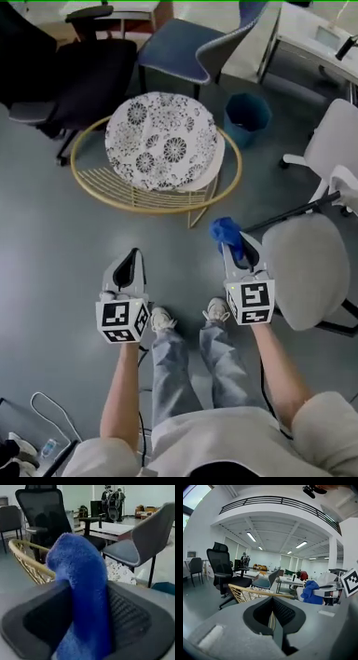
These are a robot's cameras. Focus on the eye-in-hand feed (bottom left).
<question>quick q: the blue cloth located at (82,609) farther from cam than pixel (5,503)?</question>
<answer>No.</answer>
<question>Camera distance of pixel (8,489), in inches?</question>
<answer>Somewhere near 91.3 inches.</answer>
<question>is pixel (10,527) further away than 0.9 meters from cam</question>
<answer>Yes.</answer>
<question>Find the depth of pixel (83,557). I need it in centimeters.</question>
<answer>The camera is 10.0 centimeters from pixel (83,557).</answer>
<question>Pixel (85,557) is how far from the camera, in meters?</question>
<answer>About 0.100 meters from the camera.</answer>
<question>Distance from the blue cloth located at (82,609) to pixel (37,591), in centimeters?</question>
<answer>Roughly 3.8 centimeters.</answer>
